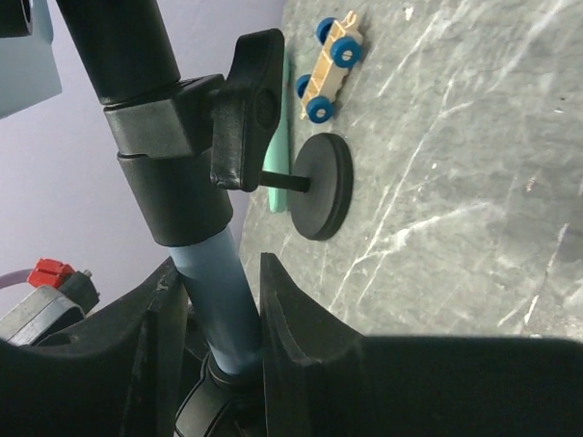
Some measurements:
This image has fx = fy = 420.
In this image, the depth of the black clamp knob at (245, 109) is roughly 0.098 m.
From one end to the other, the black clamp knob at (245, 109) is roughly 0.039 m.
The estimated width of the black clamp knob at (245, 109) is 0.018 m.
